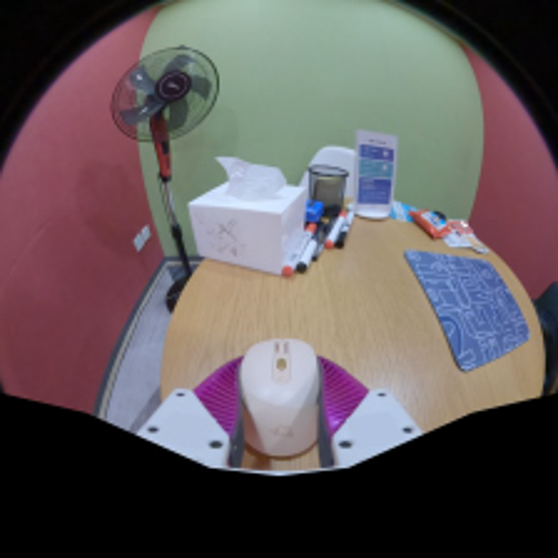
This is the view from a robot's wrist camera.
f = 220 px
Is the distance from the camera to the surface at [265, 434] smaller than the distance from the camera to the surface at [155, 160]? yep
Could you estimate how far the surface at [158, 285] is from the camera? ~138.0 centimetres
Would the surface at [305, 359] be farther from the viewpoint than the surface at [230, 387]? yep
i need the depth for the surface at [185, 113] ~58.1 centimetres
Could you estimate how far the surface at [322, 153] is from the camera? ~89.7 centimetres
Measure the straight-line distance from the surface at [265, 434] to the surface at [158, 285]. ~152.9 centimetres
